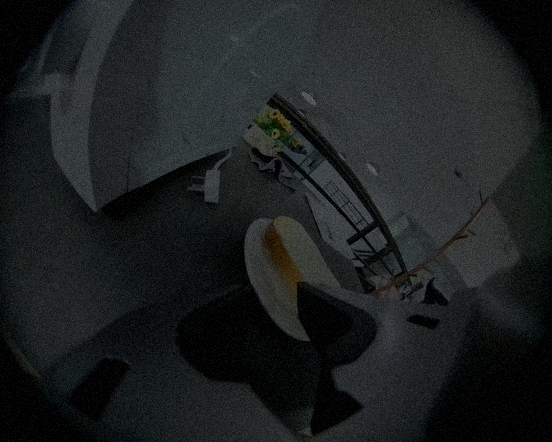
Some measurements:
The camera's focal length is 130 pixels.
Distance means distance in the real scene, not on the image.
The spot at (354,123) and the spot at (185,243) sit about 503.3 centimeters from each other.
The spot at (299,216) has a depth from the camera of 33.3 centimeters.
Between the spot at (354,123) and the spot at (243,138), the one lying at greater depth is the spot at (354,123).
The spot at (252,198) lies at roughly 22.3 centimeters from the camera.
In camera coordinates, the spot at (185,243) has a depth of 9.9 centimeters.
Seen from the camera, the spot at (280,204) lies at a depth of 29.8 centimeters.
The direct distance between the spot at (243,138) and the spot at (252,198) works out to 38.3 centimeters.
